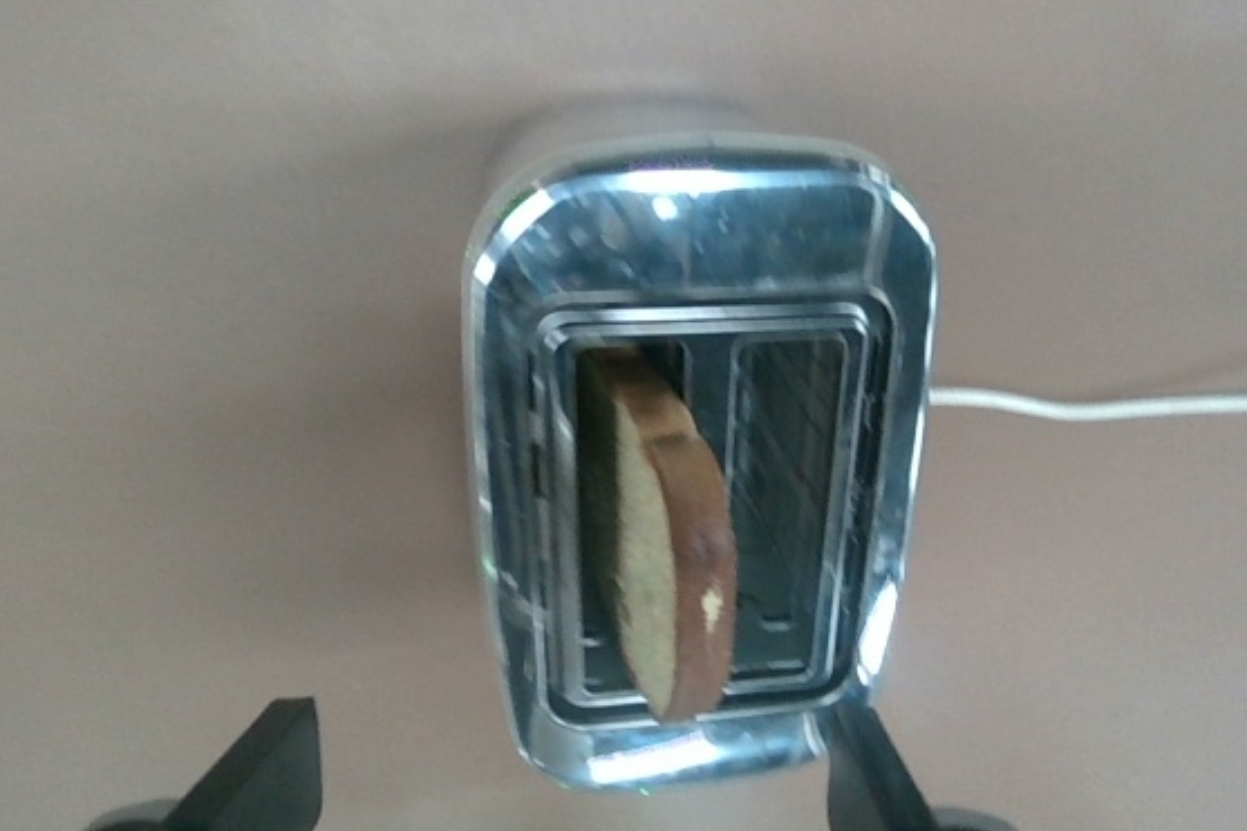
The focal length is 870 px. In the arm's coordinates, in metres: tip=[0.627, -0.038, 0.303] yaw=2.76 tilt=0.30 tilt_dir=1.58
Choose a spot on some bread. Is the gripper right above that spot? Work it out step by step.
Bread: at (659, 538)
Spot straight below the gripper: (557, 446)
Error right in the picture ~ 0.028 m
Error up in the picture ~ -0.017 m
Picture right, in the arm's axes = (cos(yaw), sin(yaw)) = (cos(2.76), sin(2.76)) = (-0.928, 0.372)
Picture up, in the arm's axes = (-sin(yaw), cos(yaw)) = (-0.372, -0.928)
Move = error right * picture right + error up * picture up = 0.028 * (-0.928, 0.372) + (-0.017) * (-0.372, -0.928) = (-0.020, 0.026) m
Goal = tip + move = (0.627, -0.038) + (-0.020, 0.026) = (0.607, -0.012) m
Distance to move = sqrt((-0.020)**2 + 0.026**2) = 0.033 m
Lined up (within 0.02 m)? 0.033 >= 0.02, so no
